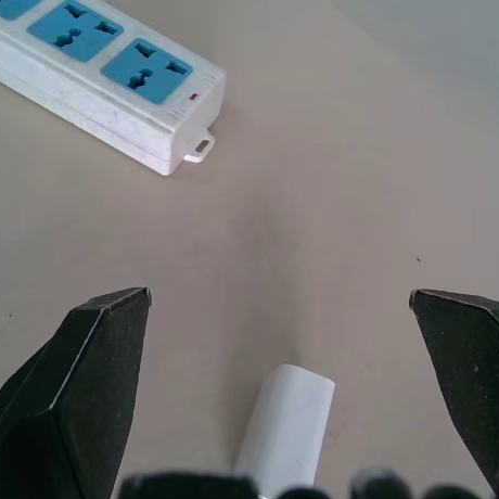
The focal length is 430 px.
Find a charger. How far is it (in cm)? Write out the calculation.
Position in the image: (285, 429)
Edge pixels: (248, 423), (321, 447)
Size in pixels = √((321 - 248)² + (447 - 423)²) = 77 px
Actual size ≈ 3.1 cm
Depth = focal length · actual size / size in pixels = 430 · 3.1 / 77 = 17.3 cm
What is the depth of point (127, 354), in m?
0.086
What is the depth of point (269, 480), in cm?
15.6
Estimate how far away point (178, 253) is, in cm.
21.6
